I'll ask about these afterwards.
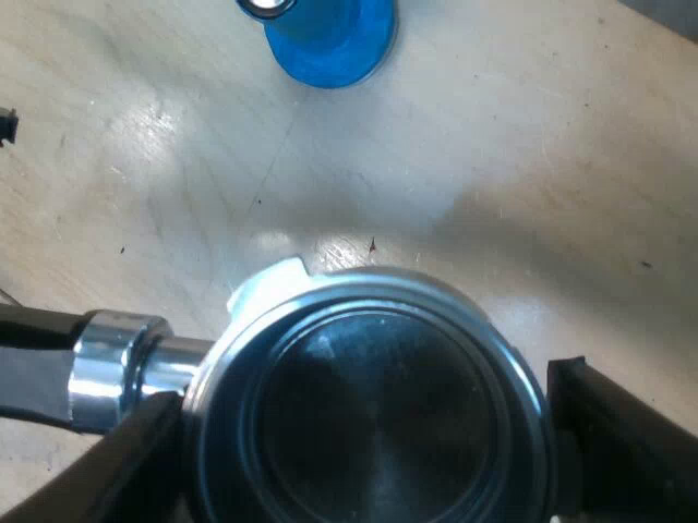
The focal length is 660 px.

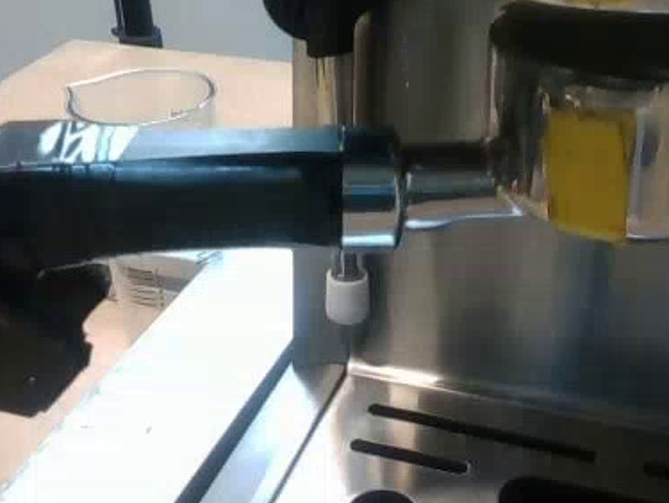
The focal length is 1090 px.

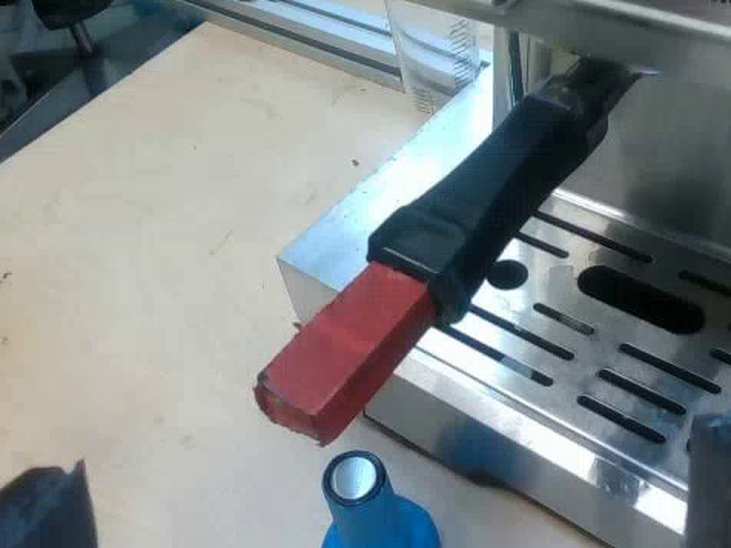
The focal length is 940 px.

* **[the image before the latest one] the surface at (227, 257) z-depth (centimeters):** 41.2
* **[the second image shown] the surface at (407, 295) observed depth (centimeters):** 32.3
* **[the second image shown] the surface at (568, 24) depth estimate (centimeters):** 21.4
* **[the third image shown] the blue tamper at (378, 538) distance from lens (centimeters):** 35.8
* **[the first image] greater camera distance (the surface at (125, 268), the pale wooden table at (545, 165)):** surface at (125, 268)
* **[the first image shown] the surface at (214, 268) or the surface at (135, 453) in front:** surface at (135, 453)
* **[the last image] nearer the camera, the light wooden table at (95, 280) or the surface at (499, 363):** surface at (499, 363)
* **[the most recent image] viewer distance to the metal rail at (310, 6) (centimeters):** 66.7
